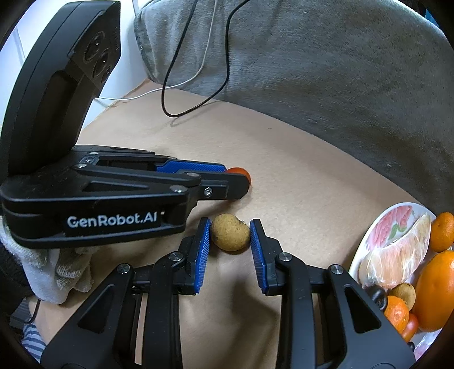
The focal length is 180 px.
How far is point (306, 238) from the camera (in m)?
0.119
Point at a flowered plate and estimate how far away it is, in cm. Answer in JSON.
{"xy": [366, 236], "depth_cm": 8.4}
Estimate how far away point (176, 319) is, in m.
0.045
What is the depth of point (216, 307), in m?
0.095
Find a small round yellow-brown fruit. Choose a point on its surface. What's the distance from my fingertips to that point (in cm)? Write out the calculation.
Where the fingertips would meet: pixel (228, 227), depth ≈ 12.9 cm
Small round yellow-brown fruit: pixel (230, 236), depth ≈ 10.8 cm
Forward = object depth − fingertip depth = 10.8 − 12.9 = -2.1 cm
Right of the fingertips ≈ 0.1 cm
Down from the fingertips ≈ 0.0 cm
Straight-line distance = √(forward² + right² + down²) = √((-2.1)² + 0.1² + 0.0²) = 2.1 cm
